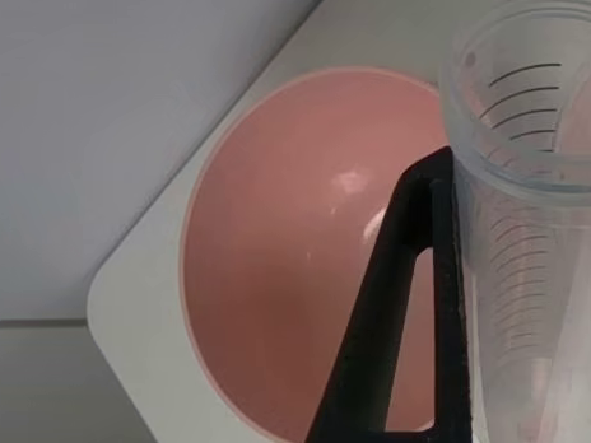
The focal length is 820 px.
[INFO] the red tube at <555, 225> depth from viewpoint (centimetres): 10
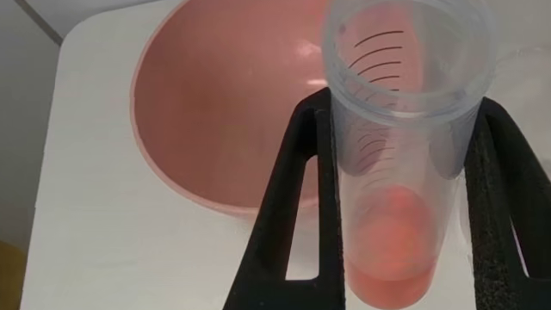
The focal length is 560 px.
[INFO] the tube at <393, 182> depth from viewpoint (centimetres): 11
